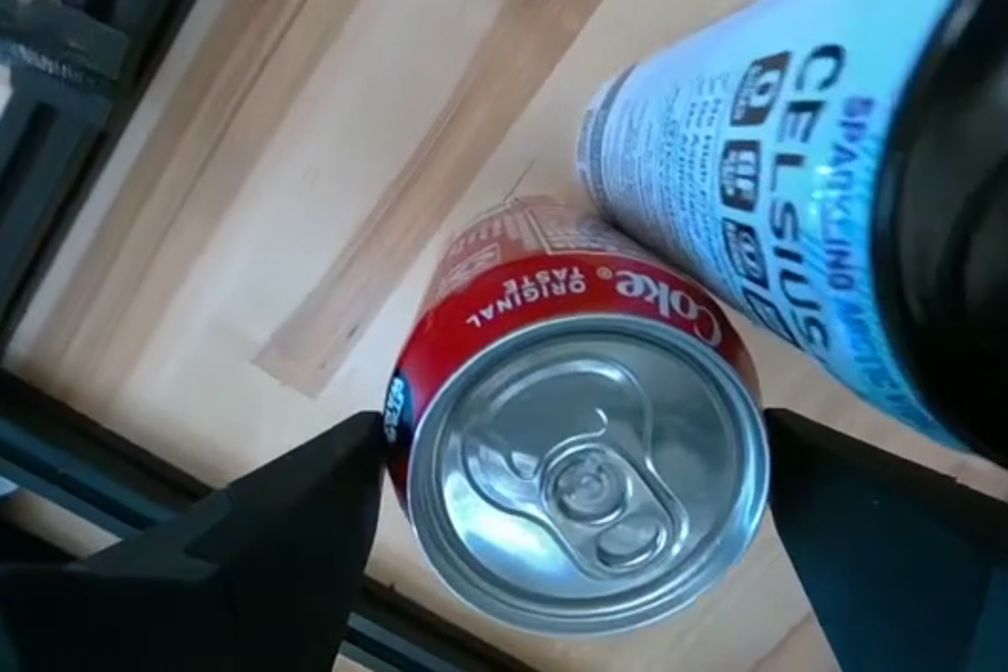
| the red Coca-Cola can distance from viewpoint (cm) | 8.9 |
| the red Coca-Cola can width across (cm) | 6.1 |
